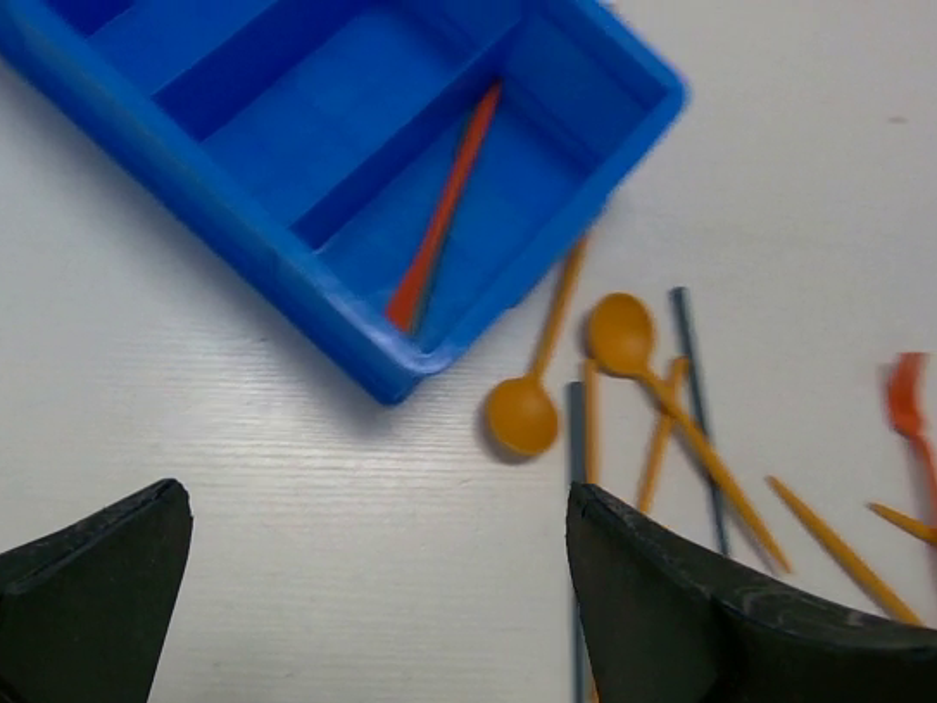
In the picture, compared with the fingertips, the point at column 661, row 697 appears lower.
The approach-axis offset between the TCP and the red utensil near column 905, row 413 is 7 in.
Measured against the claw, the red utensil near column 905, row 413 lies right.
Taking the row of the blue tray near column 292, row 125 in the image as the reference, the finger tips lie below it.
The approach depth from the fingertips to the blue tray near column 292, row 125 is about 11 in.
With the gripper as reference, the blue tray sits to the left.
